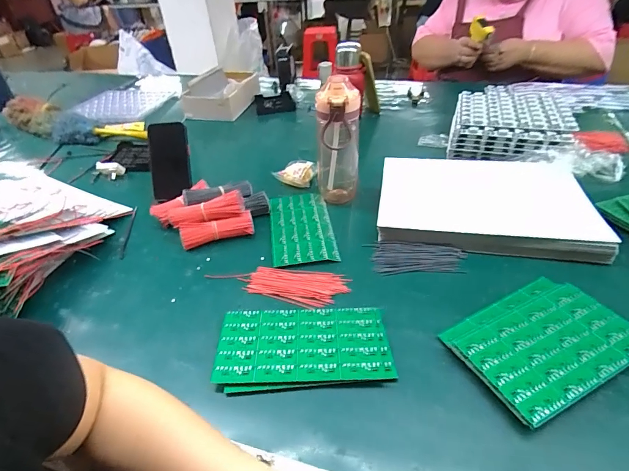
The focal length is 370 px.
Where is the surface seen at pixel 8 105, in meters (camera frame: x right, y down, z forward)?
(-0.899, -0.382, 1.055)

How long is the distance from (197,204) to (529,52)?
1.089m

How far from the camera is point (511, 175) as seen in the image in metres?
0.716

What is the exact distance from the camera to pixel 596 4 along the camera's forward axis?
3.556ft

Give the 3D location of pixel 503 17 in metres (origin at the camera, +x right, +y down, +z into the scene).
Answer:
(0.581, -0.671, 1.152)

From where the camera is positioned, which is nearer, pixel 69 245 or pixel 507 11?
pixel 69 245

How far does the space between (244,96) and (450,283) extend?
2.630 feet

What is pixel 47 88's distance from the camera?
141.5cm

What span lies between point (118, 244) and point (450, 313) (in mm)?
542

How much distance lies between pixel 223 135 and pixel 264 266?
0.621 meters

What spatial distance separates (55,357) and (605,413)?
0.506 m

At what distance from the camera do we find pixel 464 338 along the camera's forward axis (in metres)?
0.434

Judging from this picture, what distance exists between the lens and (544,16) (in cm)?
113.2

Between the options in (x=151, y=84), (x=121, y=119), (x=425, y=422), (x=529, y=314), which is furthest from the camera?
(x=151, y=84)

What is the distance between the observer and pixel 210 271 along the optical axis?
0.572 metres

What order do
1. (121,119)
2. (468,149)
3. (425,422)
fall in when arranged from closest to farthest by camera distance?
(425,422) → (468,149) → (121,119)

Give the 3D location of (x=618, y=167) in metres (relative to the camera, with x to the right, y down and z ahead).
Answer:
(0.547, -0.122, 0.684)

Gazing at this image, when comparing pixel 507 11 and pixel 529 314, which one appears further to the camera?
pixel 507 11

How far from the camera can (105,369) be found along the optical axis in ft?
1.081

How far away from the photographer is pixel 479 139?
0.746 metres

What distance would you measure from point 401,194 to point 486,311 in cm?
37.5

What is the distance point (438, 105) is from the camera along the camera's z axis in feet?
3.460

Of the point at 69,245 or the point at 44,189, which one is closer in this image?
the point at 69,245
